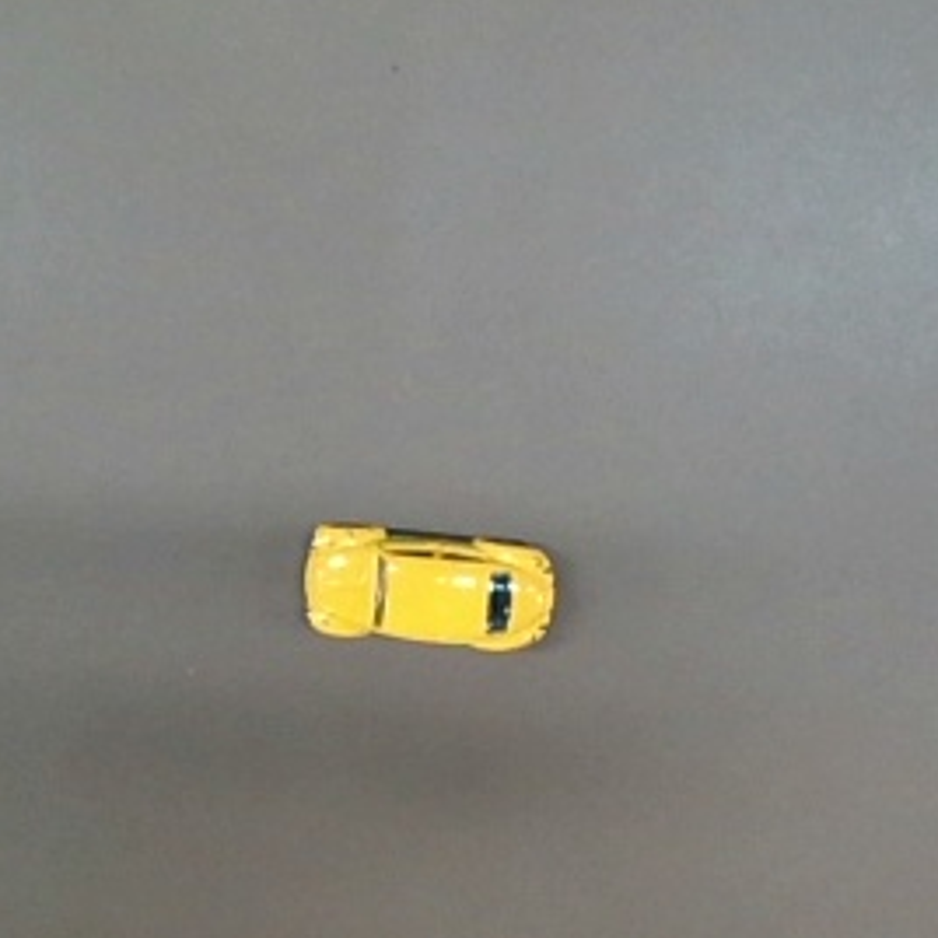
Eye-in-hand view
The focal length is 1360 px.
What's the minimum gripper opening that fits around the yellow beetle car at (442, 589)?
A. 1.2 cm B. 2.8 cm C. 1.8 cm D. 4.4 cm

D

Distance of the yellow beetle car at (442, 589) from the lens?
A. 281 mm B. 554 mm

B

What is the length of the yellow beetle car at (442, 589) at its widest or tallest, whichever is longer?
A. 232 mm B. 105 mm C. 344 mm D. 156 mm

B

